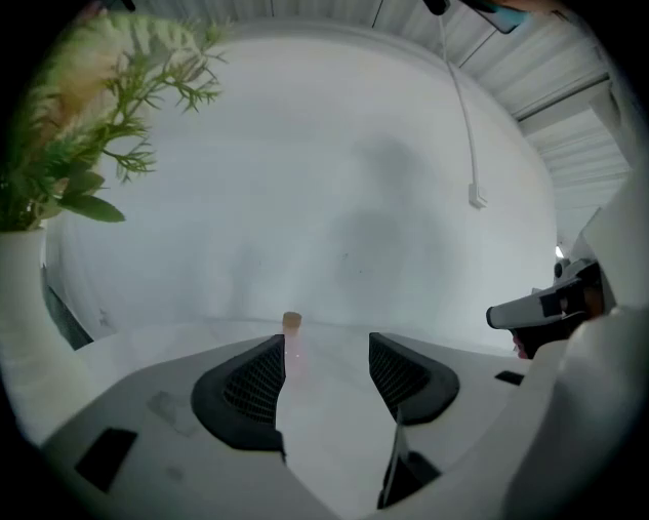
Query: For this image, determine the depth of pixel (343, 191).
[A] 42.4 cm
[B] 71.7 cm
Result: A
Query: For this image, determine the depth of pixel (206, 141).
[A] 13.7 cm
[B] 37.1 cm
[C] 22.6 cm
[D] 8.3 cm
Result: B
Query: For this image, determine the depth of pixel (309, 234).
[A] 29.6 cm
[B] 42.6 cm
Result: B
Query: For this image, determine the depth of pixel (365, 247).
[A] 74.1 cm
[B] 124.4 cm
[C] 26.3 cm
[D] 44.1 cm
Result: D
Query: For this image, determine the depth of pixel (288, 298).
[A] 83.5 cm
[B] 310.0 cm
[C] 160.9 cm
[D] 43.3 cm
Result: D
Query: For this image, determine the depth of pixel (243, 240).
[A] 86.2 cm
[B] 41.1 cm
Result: B
